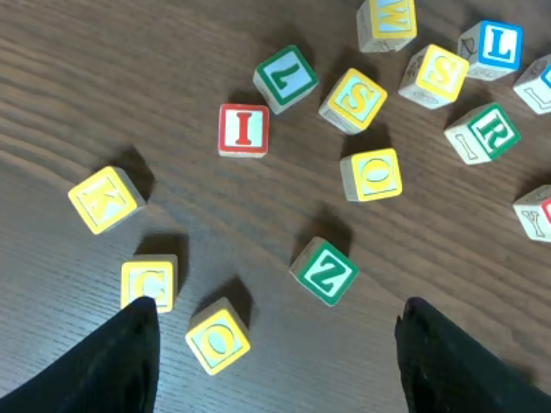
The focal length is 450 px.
How much more forward travel do the fingers need to be level with the block near 219,343? (Unit: cm) Just the number.
Answer: 11.9
How much more forward travel do the fingers need to be level with the yellow wooden cube near 105,198? (Unit: cm) Just the number.
Answer: 15.4
Sideways and up-down adjustment to point the claw at the block near 219,343? (Unit: cm) Just the number. Positive means left and down.
Answer: 3.3, 13.8
How far should the hand move laterally to line up with the yellow wooden cube near 105,198? (Unit: cm) Just the number. Count left as positive.
Answer: 9.9
